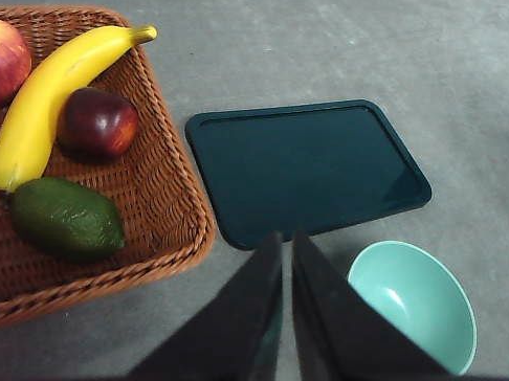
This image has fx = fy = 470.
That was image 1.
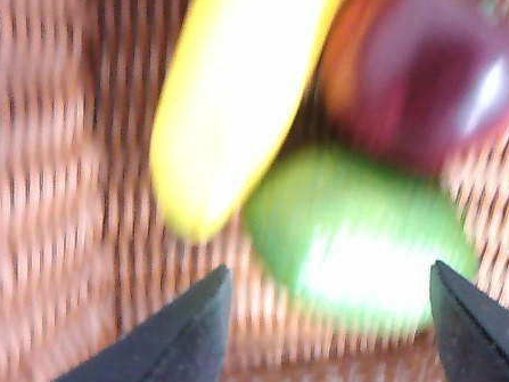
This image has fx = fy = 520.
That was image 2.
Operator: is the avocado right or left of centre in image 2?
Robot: right
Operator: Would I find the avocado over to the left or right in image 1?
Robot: left
